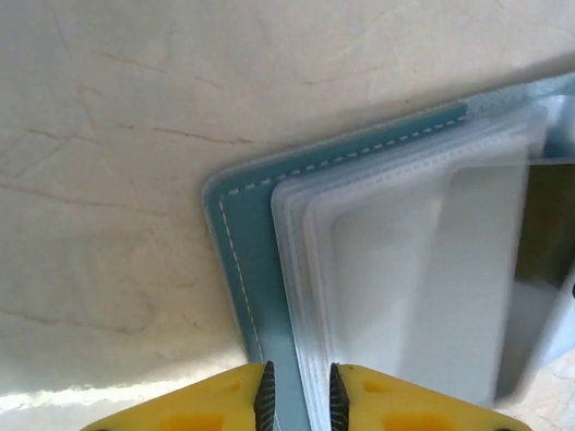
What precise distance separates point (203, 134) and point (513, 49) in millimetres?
70

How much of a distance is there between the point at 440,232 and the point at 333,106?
0.040m

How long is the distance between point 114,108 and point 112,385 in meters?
0.059

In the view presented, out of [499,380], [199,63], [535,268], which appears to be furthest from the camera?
[499,380]

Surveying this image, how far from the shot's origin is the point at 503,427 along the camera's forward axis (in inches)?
2.40

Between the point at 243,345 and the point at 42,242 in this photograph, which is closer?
the point at 42,242

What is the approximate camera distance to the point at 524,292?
125 mm

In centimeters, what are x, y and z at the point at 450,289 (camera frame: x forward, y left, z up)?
(11.0, -4.2, -1.9)

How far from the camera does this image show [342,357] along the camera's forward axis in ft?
0.338

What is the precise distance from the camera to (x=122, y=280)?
80 millimetres

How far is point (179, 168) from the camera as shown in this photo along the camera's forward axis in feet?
0.246

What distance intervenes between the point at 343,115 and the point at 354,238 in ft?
0.081

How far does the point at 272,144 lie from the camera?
0.080m

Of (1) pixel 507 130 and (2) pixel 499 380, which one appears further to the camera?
(2) pixel 499 380

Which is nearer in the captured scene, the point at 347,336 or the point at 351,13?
the point at 351,13

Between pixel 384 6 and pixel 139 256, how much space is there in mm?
64

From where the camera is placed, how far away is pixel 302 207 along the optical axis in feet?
0.260

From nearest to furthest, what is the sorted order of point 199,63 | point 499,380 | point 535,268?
point 199,63 < point 535,268 < point 499,380

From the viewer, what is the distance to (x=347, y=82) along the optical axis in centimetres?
8.0

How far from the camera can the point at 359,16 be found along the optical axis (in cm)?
7.6

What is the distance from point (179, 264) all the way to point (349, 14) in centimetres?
5.5

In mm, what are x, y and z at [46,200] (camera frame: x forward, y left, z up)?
(69, 38, 2)

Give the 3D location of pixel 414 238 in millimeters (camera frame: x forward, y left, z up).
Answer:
(96, -28, -5)
